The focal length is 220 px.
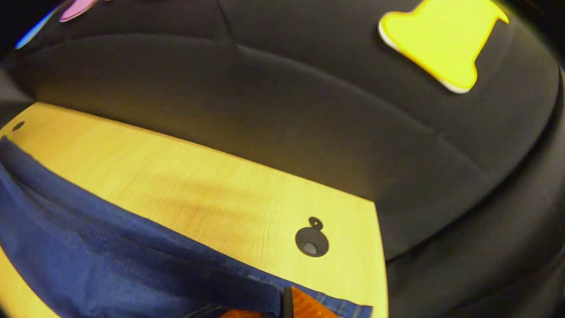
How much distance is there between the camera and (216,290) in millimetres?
144

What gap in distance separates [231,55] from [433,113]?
252mm

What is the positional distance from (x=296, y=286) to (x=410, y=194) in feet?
0.94

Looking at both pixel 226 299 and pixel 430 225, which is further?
pixel 430 225

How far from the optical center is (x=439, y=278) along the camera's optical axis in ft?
1.12

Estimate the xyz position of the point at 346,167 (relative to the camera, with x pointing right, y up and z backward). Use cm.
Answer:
(10.1, -1.3, -32.8)

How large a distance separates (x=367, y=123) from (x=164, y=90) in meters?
0.27

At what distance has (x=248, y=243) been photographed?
0.783ft

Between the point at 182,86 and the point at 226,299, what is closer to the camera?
the point at 226,299

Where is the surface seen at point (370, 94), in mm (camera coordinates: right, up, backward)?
(101, 88, -225)

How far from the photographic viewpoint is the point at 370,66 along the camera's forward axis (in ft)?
0.65

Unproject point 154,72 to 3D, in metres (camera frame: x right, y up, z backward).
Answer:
(-0.159, 0.135, -0.220)

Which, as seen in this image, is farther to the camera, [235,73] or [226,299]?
[235,73]

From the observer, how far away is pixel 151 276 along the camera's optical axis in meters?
0.13

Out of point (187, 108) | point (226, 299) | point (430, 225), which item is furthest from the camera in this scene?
point (430, 225)

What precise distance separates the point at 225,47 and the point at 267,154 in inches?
7.39

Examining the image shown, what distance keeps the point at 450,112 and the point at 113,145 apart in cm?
51.4

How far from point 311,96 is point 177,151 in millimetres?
239

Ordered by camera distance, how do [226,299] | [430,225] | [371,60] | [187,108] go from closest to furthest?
[226,299] → [371,60] → [187,108] → [430,225]

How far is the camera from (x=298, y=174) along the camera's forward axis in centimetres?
36.3

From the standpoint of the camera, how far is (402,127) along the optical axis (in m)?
0.25

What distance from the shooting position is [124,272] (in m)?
0.12

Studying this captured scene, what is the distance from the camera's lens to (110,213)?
171mm
